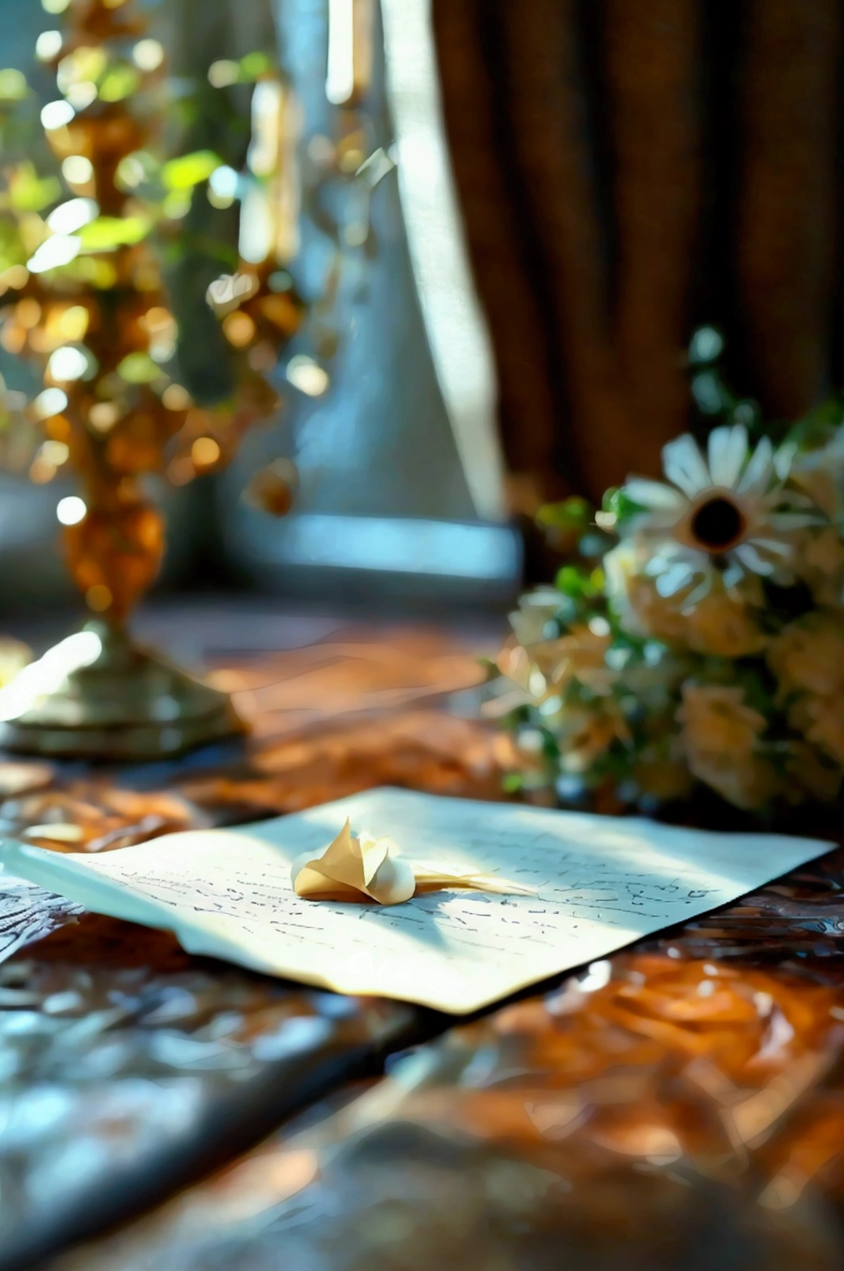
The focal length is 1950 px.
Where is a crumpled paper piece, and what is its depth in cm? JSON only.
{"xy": [380, 875], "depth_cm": 56.8}
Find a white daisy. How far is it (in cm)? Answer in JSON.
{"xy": [717, 511], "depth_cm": 69.7}
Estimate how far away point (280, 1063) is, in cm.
47.9
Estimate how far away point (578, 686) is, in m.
0.71
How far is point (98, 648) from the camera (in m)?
0.81
